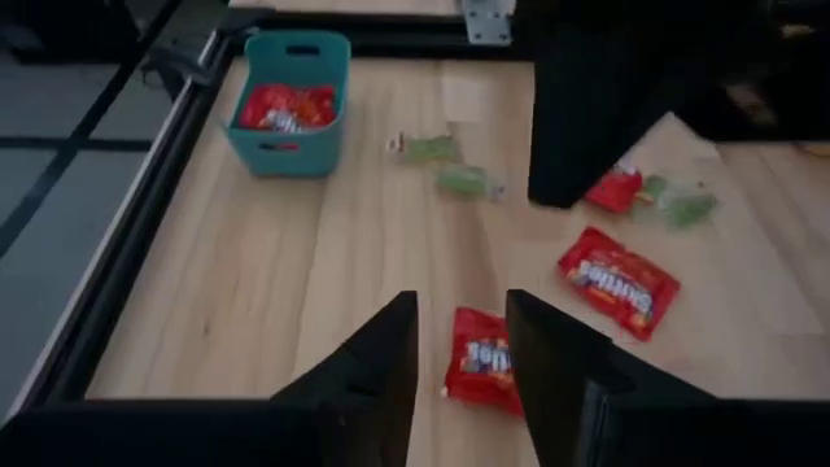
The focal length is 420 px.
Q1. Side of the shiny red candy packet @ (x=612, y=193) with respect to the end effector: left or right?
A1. right

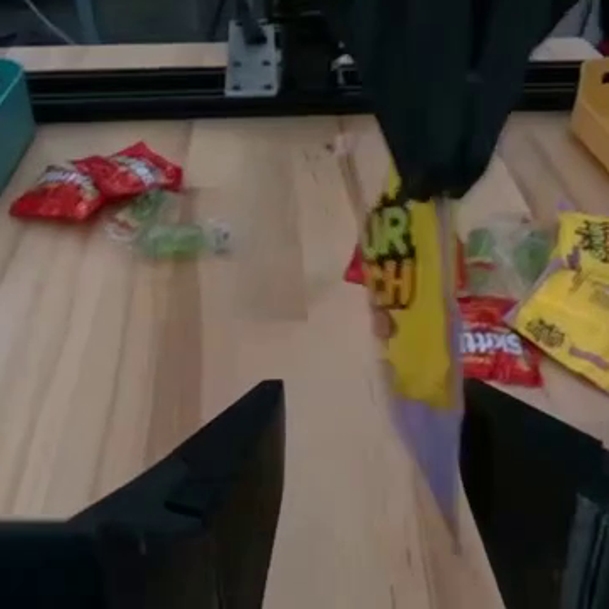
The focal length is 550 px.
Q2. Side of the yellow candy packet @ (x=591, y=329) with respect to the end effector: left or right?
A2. right

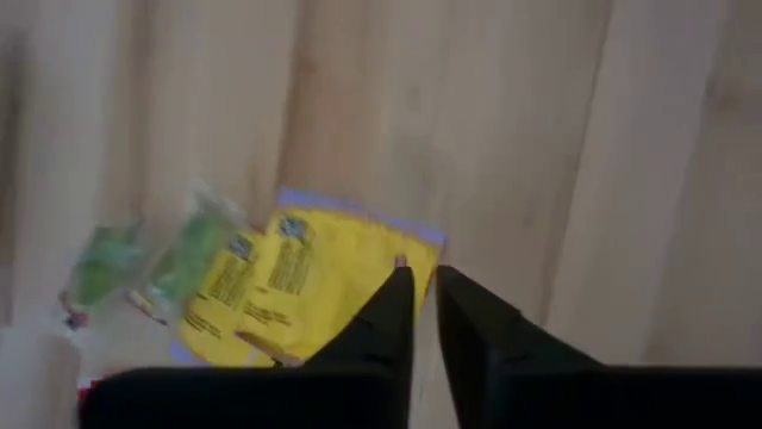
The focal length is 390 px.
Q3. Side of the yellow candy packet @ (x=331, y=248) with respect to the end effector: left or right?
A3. left

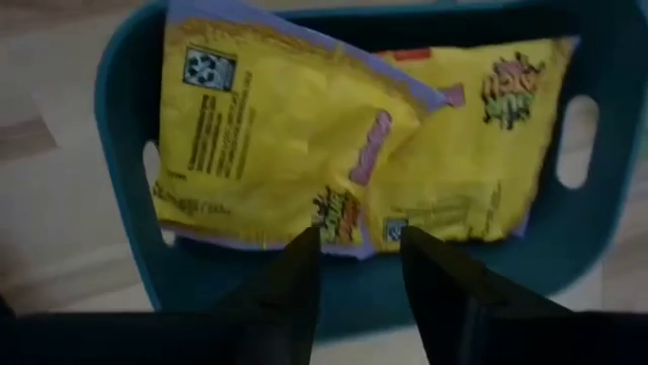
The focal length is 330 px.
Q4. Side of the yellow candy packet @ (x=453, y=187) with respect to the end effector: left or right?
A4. right

